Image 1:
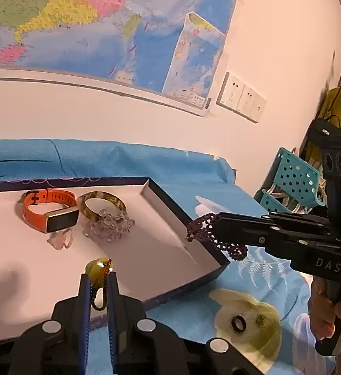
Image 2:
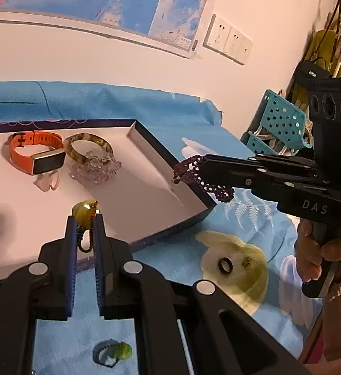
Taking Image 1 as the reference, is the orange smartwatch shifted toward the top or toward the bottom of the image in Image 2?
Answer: Toward the top
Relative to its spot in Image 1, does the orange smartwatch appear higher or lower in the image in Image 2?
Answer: Higher
